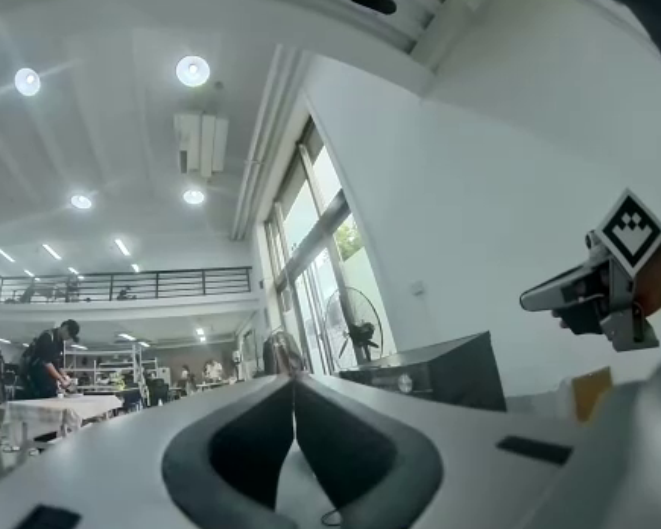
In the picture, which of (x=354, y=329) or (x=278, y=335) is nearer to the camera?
(x=354, y=329)

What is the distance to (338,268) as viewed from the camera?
10.203 feet

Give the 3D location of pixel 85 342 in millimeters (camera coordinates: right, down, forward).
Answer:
(-5575, 1927, 3347)

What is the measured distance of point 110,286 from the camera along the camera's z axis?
3.865 meters

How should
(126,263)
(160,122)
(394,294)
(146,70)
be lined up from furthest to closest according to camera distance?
(126,263) → (160,122) → (146,70) → (394,294)

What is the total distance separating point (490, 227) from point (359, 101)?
1764 mm

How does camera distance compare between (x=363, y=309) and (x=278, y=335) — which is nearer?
(x=363, y=309)

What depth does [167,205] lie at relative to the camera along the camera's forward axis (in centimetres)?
489.3

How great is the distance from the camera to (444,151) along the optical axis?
1.401 m

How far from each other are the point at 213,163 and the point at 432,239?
487.2cm

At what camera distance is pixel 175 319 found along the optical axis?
4.625 meters

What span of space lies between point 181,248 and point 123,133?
10.237 ft

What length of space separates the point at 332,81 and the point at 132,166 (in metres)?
4.521

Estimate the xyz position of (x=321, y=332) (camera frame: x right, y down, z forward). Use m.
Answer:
(-0.130, 1.083, 3.585)

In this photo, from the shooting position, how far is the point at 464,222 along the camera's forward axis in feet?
4.436

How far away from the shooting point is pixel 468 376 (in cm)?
78.8

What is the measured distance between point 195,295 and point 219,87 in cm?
463.9

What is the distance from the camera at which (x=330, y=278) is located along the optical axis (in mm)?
3360

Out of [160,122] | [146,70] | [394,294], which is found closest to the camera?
[394,294]

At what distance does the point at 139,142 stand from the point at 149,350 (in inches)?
187.25

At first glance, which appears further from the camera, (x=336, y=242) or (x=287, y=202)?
(x=287, y=202)

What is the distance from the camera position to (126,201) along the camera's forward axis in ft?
13.889

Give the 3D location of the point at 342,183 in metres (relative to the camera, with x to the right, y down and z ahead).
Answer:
(0.147, -0.886, 2.428)
